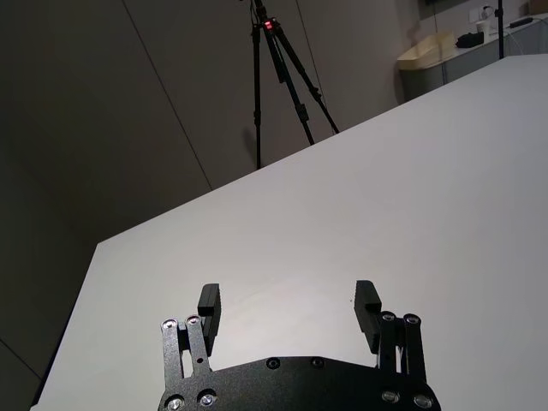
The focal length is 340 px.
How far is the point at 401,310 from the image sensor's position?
322 millimetres
